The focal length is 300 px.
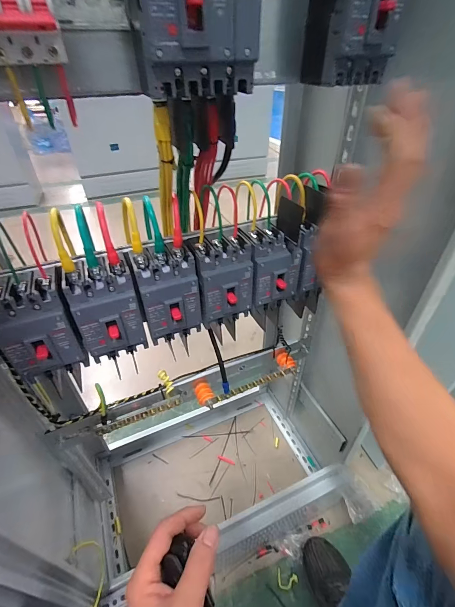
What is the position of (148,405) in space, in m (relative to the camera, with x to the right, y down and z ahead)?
(-0.160, 0.206, 0.613)

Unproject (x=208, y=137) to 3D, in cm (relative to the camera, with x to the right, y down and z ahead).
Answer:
(-2.1, -18.3, 33.4)

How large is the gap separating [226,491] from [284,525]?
17.1 cm

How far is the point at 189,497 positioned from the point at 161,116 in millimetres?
903

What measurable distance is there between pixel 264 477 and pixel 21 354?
0.762 m

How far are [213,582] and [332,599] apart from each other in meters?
0.259

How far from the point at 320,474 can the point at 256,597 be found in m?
0.302

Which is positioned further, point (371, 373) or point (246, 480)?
point (246, 480)

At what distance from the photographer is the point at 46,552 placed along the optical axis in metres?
0.458

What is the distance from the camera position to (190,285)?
1.302 feet

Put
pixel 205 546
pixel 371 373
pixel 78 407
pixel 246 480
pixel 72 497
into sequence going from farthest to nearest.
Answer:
pixel 246 480 → pixel 78 407 → pixel 72 497 → pixel 371 373 → pixel 205 546

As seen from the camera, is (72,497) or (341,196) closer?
(341,196)

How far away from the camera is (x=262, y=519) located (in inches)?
25.34

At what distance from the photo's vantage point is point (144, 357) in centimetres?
113.8

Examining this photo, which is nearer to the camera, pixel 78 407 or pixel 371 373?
pixel 371 373

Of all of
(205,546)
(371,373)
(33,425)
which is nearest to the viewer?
(205,546)

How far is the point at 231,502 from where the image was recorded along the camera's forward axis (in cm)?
82.9

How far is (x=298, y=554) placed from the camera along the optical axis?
28.90 inches

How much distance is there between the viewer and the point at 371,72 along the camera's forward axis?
34.0 centimetres

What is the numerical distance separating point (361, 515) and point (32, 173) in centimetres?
289.9

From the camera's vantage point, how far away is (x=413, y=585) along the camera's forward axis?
370 millimetres

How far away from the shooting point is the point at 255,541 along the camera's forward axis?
2.456 ft

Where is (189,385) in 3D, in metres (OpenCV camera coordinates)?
(-0.079, 0.173, 0.637)
